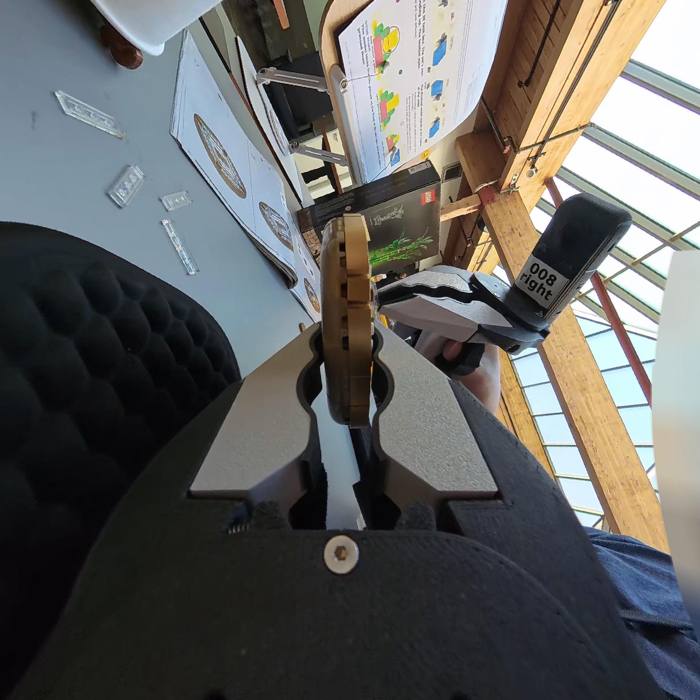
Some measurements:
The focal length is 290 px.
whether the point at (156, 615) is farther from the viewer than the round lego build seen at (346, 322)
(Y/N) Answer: N.
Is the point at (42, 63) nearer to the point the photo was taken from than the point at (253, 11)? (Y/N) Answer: Y.
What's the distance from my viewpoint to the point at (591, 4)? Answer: 2.56 meters.
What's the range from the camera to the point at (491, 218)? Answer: 4.81 meters.
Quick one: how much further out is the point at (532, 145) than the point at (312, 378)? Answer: 3.84 meters.
